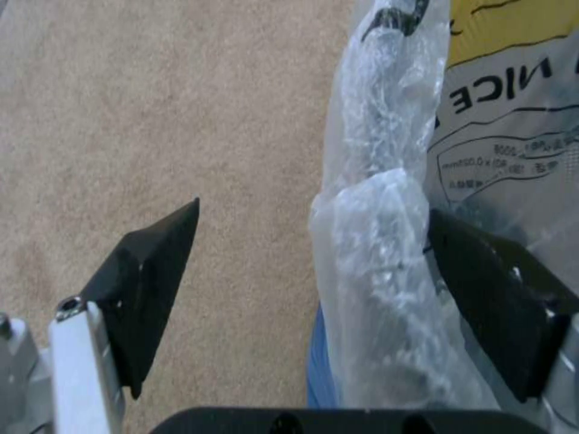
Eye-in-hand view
Depth of point (517, 25) from the viewer (cm)? 15.8
How far do you reckon point (226, 275) is from point (208, 311) (cm)? 3.6
Under 8.4 centimeters from the camera, point (509, 113)? no
How far is point (151, 65) from me, looking through this camera (cm)? 43.9
If I'm looking through this camera, how far away is point (494, 85) (cm)? 18.6
the camera and point (462, 49) more than 40 centimeters apart? no
Next, the distance between point (517, 25) and point (462, 49). Report lengths in cm. 2.6
Estimate depth: point (226, 275). Report lengths in cm. 34.2
